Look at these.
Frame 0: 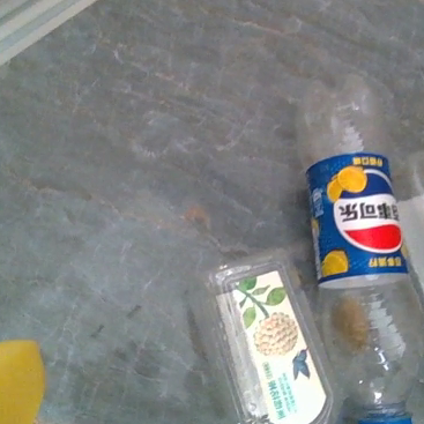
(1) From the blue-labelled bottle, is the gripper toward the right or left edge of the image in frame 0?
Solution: left
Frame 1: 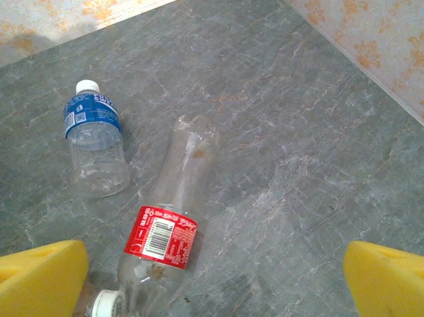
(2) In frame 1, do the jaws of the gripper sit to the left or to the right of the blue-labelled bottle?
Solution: right
